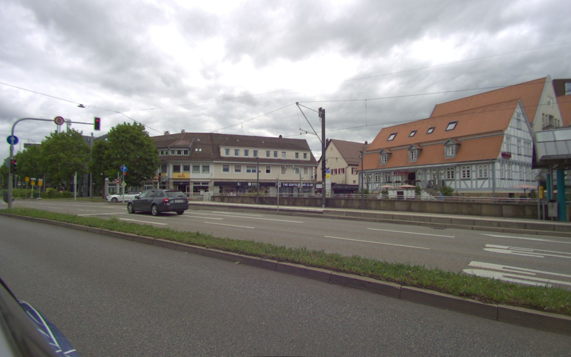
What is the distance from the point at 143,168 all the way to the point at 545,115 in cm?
5573

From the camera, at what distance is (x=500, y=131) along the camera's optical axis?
31.0m

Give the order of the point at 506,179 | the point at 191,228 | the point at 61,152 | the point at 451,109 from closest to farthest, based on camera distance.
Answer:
the point at 191,228
the point at 506,179
the point at 451,109
the point at 61,152

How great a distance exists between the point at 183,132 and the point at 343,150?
34517 millimetres

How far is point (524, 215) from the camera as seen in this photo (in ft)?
52.0

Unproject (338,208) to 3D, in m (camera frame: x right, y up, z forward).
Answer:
(4.27, -2.22, 22.19)

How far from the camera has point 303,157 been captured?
58310 mm

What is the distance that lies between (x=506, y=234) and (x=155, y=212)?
53.0 ft

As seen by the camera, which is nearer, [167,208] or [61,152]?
[167,208]

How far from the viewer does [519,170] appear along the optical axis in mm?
32337

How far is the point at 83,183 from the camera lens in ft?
219

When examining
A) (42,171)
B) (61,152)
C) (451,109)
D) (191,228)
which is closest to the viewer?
(191,228)

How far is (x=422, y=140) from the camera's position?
127ft

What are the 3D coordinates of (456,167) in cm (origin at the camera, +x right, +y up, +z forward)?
(1897, 103, 3218)

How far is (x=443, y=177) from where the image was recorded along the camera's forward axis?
33574mm

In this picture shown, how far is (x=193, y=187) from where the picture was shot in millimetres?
51407

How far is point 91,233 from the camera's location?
373 inches

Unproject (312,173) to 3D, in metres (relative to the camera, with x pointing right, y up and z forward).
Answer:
(6.20, 0.67, 57.96)

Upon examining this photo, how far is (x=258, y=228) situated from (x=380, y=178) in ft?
108

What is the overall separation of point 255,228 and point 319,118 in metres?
13.7

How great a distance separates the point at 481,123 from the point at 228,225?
33576 millimetres

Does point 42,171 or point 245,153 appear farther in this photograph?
point 42,171
